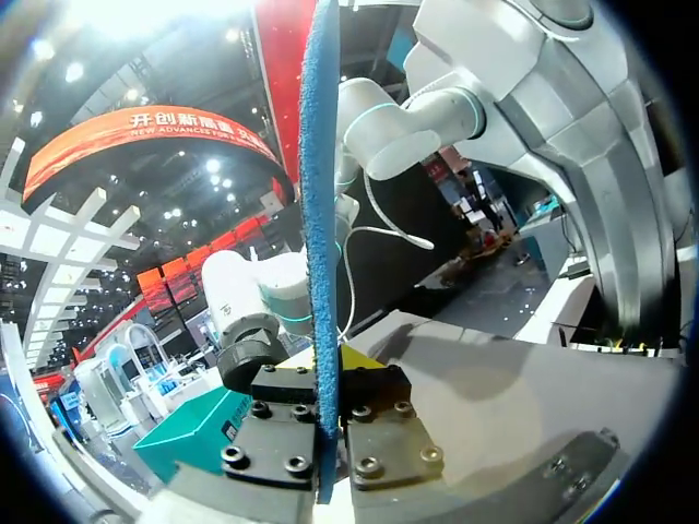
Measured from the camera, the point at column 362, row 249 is 242.3 cm away.
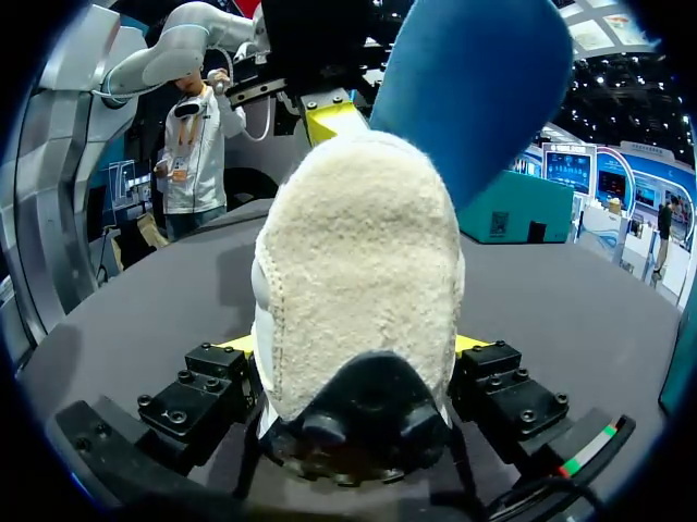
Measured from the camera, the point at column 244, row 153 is 227.5 cm away.
